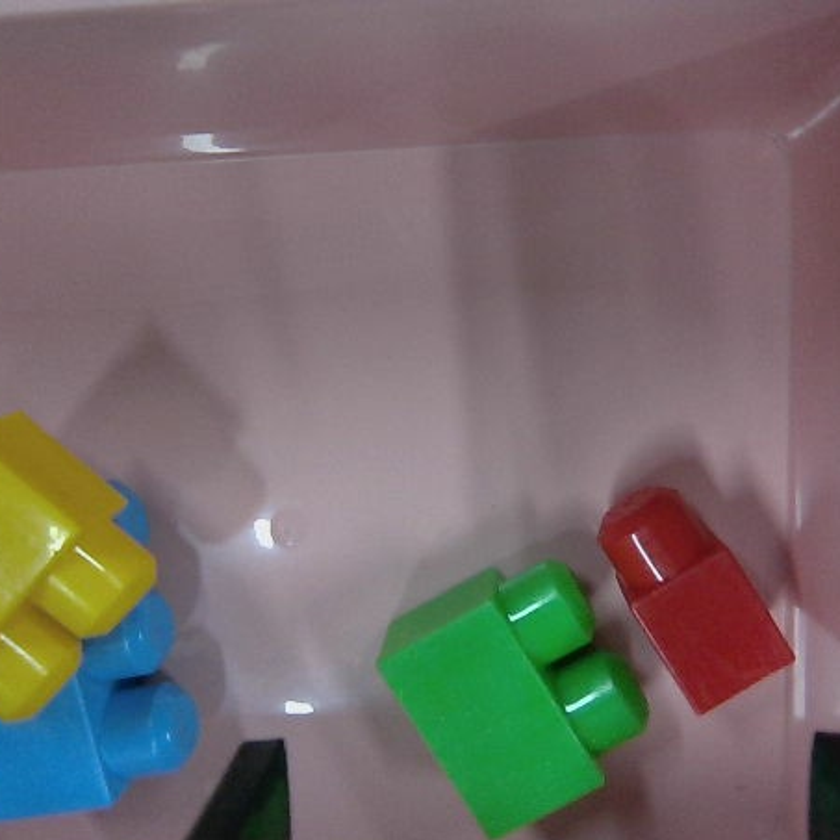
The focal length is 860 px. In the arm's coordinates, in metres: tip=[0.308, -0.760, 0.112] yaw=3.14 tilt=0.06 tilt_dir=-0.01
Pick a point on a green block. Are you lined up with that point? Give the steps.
Green block: at (516, 705)
Spot straight below the gripper: (543, 635)
Gap right in the picture ~ -0.008 m
Gap up in the picture ~ -0.019 m
Picture right, in the arm's axes = (cos(yaw), sin(yaw)) = (cos(3.14), sin(3.14)) = (-1.000, 0.002)
Picture up, in the arm's axes = (-sin(yaw), cos(yaw)) = (-0.002, -1.000)
Move = gap right * picture right + gap up * picture up = -0.008 * (-1.000, 0.002) + (-0.019) * (-0.002, -1.000) = (0.008, 0.019) m
New position = tip + move = (0.308, -0.760) + (0.008, 0.019) = (0.316, -0.741) m
Length of the move = sqrt(0.008**2 + 0.019**2) = 0.021 m
Lined up (within 0.02 m)? 0.021 >= 0.02, so no
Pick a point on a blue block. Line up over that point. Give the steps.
Blue block: at (115, 727)
Spot straight below the gripper: (543, 635)
Gap right in the picture ~ -0.121 m
Gap up in the picture ~ -0.027 m
Picture right, in the arm's axes = (cos(yaw), sin(yaw)) = (cos(3.14), sin(3.14)) = (-1.000, 0.002)
Picture up, in the arm's axes = (-sin(yaw), cos(yaw)) = (-0.002, -1.000)
Move = gap right * picture right + gap up * picture up = -0.121 * (-1.000, 0.002) + (-0.027) * (-0.002, -1.000) = (0.121, 0.027) m
New position = tip + move = (0.308, -0.760) + (0.121, 0.027) = (0.429, -0.733) m
Length of the move = sqrt(0.121**2 + 0.027**2) = 0.124 m
Lined up to begin with (within 0.02 m)? 0.124 >= 0.02, so no
